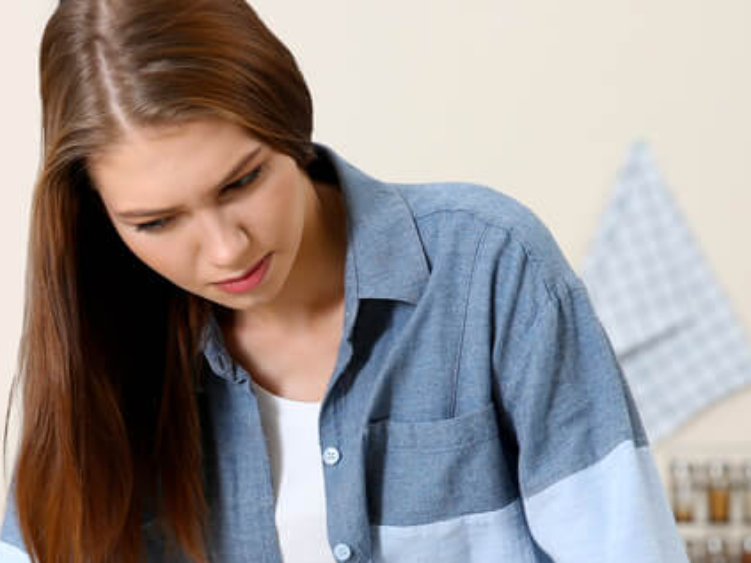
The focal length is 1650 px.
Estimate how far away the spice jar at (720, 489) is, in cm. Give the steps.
Opposite edges: (720, 462), (719, 524)
Actual size ≈ 10.7 cm
Apparent size = sqrt((720 - 719)^2 + (524 - 462)^2) = 62 px
Depth = focal length * actual size / apparent size = 1650 * 10.7 / 62 = 284.8 cm
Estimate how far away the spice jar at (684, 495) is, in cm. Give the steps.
Opposite edges: (679, 458), (685, 524)
Actual size ≈ 11.6 cm
Apparent size = sqrt((685 - 679)^2 + (524 - 458)^2) = 66 px
Depth = focal length * actual size / apparent size = 1650 * 11.6 / 66 = 290.0 cm
